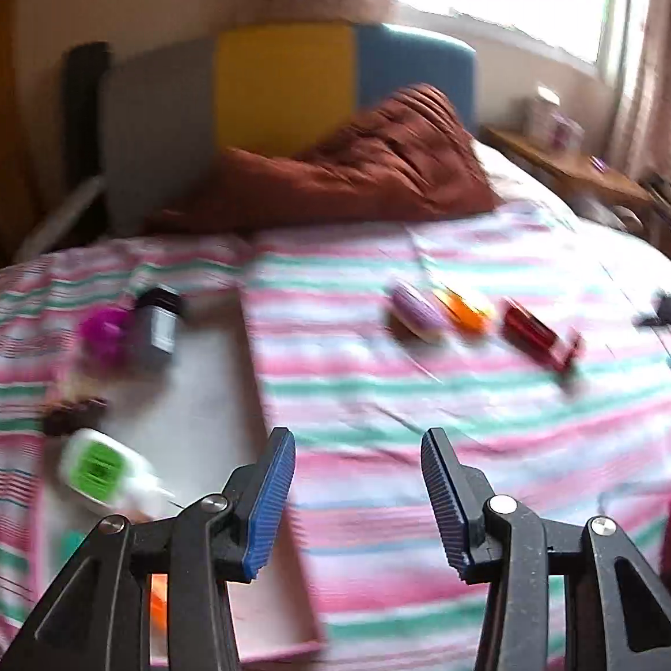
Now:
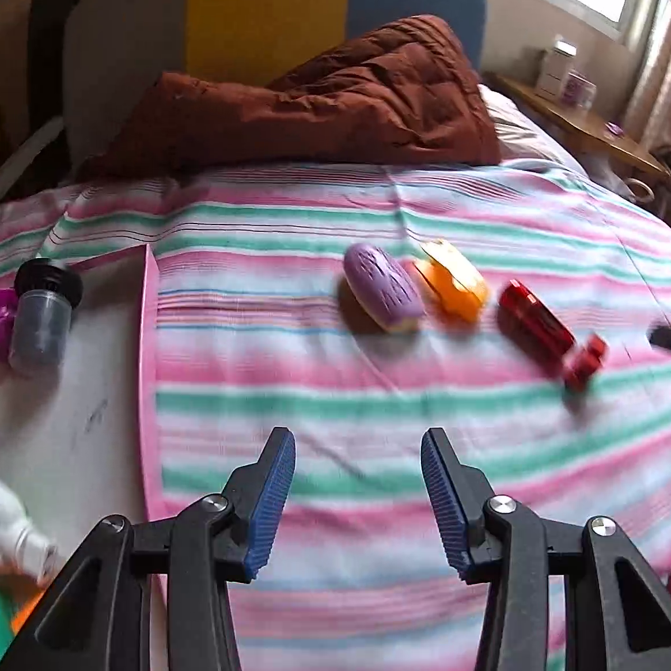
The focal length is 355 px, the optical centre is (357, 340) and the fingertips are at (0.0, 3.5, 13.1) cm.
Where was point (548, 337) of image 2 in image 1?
[540, 340]
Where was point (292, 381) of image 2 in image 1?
[361, 374]
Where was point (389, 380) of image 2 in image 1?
[427, 370]
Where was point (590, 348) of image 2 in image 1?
[576, 345]
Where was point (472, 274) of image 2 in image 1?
[480, 299]
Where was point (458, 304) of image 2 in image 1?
[470, 320]
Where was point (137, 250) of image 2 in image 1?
[226, 287]
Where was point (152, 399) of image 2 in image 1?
[262, 388]
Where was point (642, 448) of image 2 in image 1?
[627, 412]
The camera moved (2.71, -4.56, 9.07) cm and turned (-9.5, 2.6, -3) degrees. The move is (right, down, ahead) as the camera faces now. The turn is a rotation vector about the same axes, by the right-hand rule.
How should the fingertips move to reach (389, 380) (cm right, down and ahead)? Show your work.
In image 1: (427, 370)
Lens distortion: small
With the camera's turn undone = (427, 370) rotated by (9.5, -2.6, 3) degrees = (410, 314)
Disparity in y = 314 - 380 = -66 px
Pixels from centre = 314 - 340 = -26 px
Depth = (focal length × move down - pixels from centre × move ahead) / disparity = (355 × (-4.56) - (-26) × 9.07) / (-66) = (-1618.8 - (-235.82)) / (-66) = -1382.98 / (-66) = 21.0 cm
Right of the camera = (x - centre x) × depth / focal length = (389 - 357) × 21.0 / 355 = 1.9 cm
Down from the camera = (y - centre y) × depth / focal length = (380 - 340) × 21.0 / 355 = 2.4 cm
From the fingertips = (right, down, depth) - fingertips = (1.9, 2.4, 21.0) - (0.0, 3.5, 13.1) = (1.9, -1.1, 7.9) cm
Is that point where the fingertips would close? no
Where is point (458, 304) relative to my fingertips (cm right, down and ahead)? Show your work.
In image 1: (470, 320)
Lens distortion: small
With the camera's turn undone = (470, 320) rotated by (9.5, -2.6, 3) degrees = (457, 266)
Disparity in y = 266 - 304 = -38 px
Pixels from centre = 266 - 340 = -74 px
Depth = (focal length × move down - pixels from centre × move ahead) / disparity = (355 × (-4.56) - (-74) × 9.07) / (-38) = (-1618.8 - (-671.18)) / (-38) = -947.62 / (-38) = 24.9 cm
Right of the camera ≈ 7.4 cm
Down from the camera ≈ -2.6 cm
From the fingertips = (right, down, depth) - fingertips = (7.4, -2.6, 24.9) - (0.0, 3.5, 13.1) = (7.4, -6.1, 11.8) cm
Is that point where the fingertips would close? no
